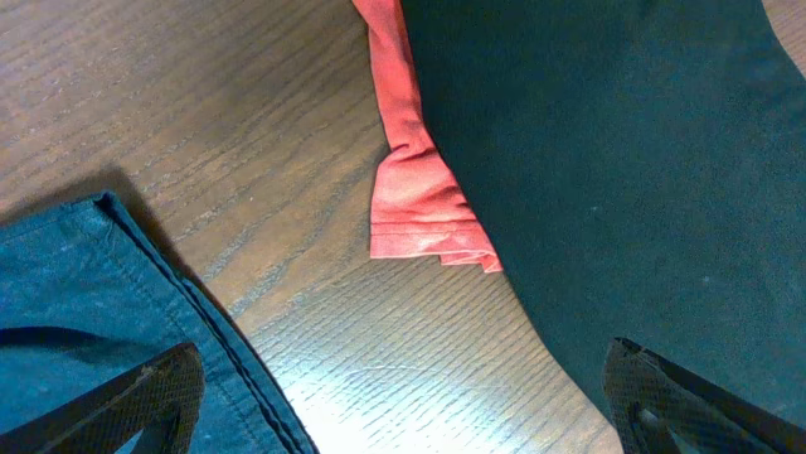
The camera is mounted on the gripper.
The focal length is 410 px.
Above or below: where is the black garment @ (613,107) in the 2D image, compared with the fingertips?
above
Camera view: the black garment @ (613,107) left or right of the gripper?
right
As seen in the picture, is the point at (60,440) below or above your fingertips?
below
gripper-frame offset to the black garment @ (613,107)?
12.5 cm right / 3.5 cm up / 17.6 cm forward
